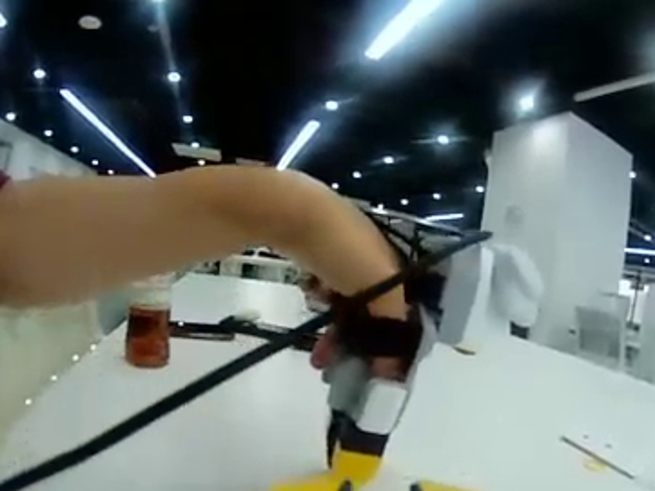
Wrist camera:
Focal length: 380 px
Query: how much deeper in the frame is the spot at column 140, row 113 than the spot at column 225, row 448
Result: 13.3 ft
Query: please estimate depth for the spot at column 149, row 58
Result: 10.3 ft
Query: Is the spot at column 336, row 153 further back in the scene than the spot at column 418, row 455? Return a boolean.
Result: true
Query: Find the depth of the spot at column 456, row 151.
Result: 14.7 ft
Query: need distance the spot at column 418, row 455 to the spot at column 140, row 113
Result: 16.8 ft
